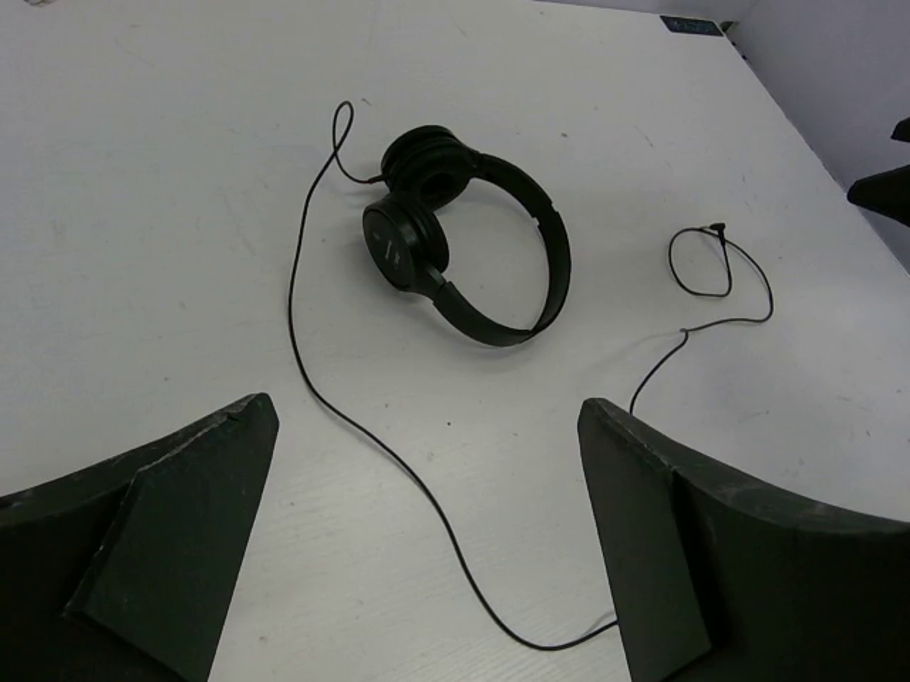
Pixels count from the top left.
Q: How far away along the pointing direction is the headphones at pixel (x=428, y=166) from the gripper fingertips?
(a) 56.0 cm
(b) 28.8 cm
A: b
